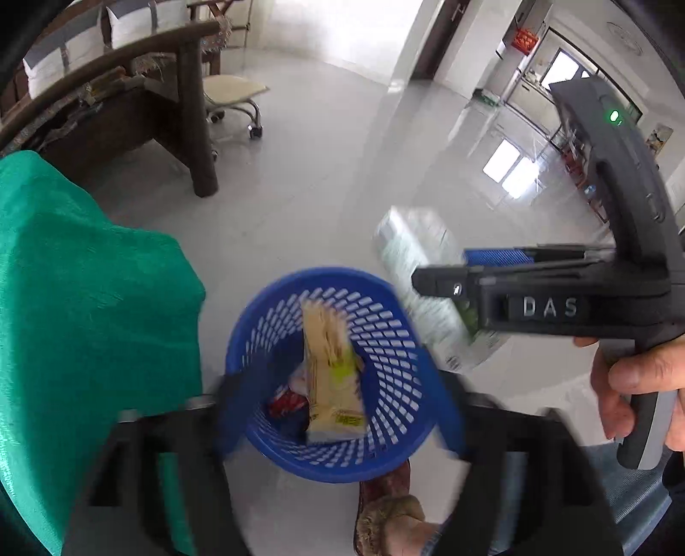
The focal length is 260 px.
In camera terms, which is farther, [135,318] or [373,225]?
[373,225]

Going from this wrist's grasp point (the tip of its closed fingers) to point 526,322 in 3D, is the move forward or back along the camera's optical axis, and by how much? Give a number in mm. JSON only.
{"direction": "back", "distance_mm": 61}

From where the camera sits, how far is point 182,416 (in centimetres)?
6.3

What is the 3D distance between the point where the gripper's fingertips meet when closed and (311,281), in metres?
0.20

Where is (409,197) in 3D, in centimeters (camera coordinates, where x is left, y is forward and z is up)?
(-22.8, 84.3, 30.4)

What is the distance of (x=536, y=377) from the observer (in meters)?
0.63

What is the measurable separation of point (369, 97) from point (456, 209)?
3.183 feet

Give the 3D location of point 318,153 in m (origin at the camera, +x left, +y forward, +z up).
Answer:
(0.086, 0.840, 0.469)

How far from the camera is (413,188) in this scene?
88.0cm

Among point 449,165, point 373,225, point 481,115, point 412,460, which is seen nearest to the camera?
point 412,460

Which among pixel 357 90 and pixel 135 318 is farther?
pixel 357 90

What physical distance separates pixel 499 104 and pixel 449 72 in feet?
4.85

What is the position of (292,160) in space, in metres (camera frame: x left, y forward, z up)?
(0.165, 0.787, 0.417)

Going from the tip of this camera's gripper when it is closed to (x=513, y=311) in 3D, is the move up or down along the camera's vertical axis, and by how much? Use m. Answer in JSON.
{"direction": "up", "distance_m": 0.027}

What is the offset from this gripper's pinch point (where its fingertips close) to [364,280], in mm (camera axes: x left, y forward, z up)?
(-27, 195, 42)

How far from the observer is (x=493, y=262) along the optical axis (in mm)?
164

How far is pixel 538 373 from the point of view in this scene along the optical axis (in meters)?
0.64

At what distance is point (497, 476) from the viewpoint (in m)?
0.05

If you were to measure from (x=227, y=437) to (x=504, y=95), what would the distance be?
442.7 centimetres

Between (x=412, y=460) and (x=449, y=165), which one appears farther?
(x=449, y=165)

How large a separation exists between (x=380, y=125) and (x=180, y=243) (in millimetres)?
1050

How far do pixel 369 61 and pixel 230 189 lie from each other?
171.5 cm

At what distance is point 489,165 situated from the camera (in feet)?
4.15

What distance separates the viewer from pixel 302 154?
2.674 feet

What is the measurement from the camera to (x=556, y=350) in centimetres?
70.8

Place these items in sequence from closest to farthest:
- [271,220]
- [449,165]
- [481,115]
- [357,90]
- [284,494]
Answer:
[284,494]
[271,220]
[449,165]
[357,90]
[481,115]

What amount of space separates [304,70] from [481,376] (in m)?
2.01
